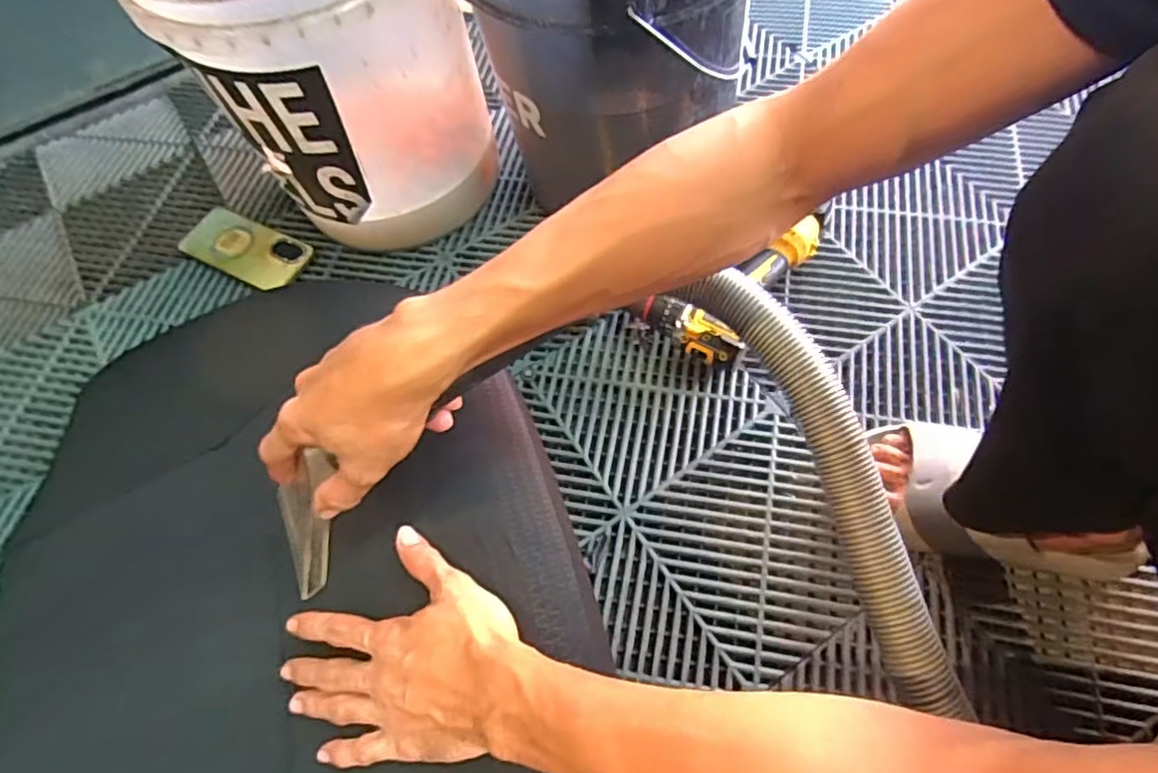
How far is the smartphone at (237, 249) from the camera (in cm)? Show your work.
Edge pixels: (192, 229), (300, 274)
Actual size parallel to the image plane: about 14.8 cm
Size in pixels = sqrt((300 - 192)^2 + (274 - 229)^2) = 117 px
Focal length: about 620 px
Depth = focal length * actual size / size in pixels = 620 * 14.8 / 117 = 78.4 cm
